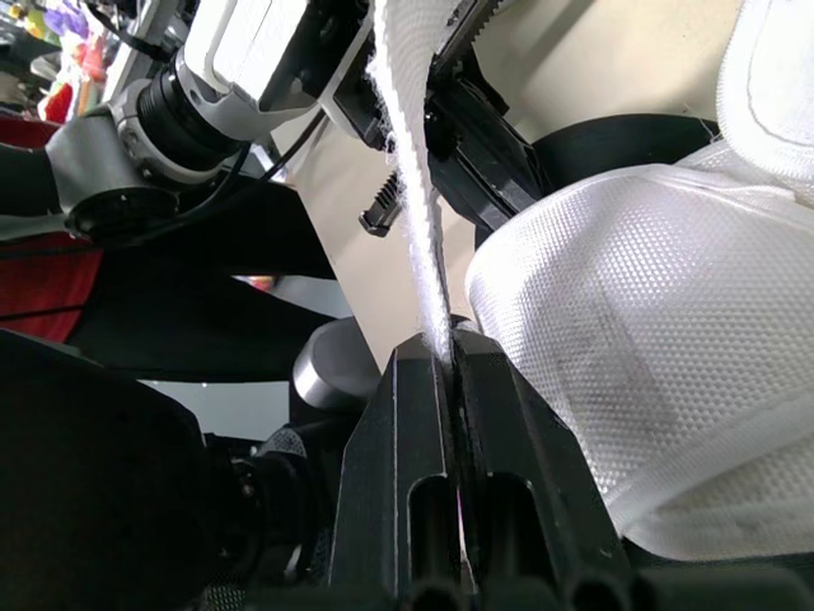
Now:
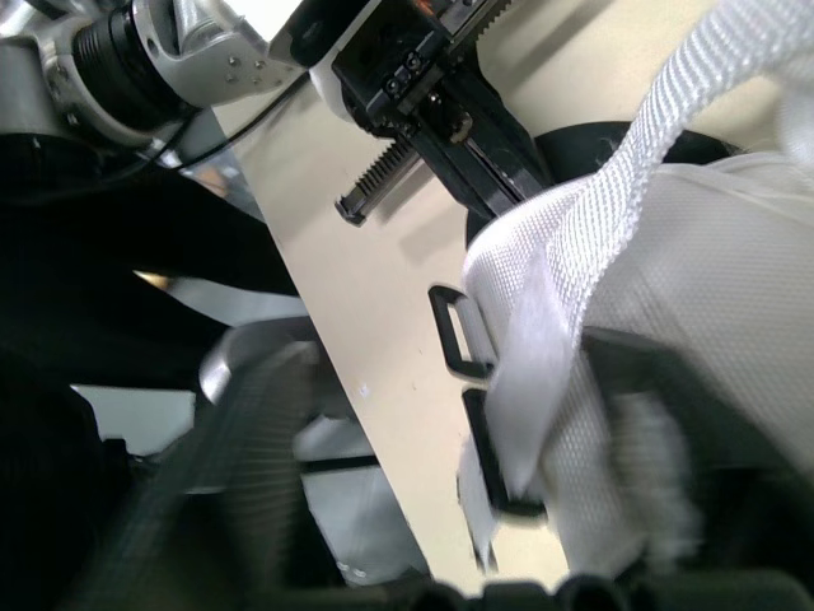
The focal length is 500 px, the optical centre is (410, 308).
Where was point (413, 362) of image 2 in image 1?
hidden
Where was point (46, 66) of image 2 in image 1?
[119, 130]
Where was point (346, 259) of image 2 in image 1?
[387, 267]
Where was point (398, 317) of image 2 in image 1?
hidden
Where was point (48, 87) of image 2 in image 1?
[124, 147]
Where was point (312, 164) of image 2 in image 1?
[353, 178]
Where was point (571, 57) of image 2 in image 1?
[581, 39]
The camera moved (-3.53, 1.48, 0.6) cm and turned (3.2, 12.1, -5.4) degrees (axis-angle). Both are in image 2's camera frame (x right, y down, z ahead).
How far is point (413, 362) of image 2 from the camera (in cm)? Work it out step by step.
Same point in image 1: hidden, so can't triangulate
Estimated depth ≈ 22.5 cm
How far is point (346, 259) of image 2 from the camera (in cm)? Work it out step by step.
Same point in image 1: (387, 267)
Lens distortion: small
Corrected for the turn = (387, 267) rotated by (-3.2, -12.1, 5.4) degrees = (282, 287)
Parallax in x = 282 − 346 = -64 px
Pixels from centre = 282 − 410 = -128 px
Depth = (focal length × move right − pixels from centre × move ahead) ÷ parallax = (500 × (-3.53) − (-128) × 0.6) ÷ (-64) = (-1765 − (-76.8)) ÷ (-64) = -1688.2 ÷ (-64) = 26.4 cm
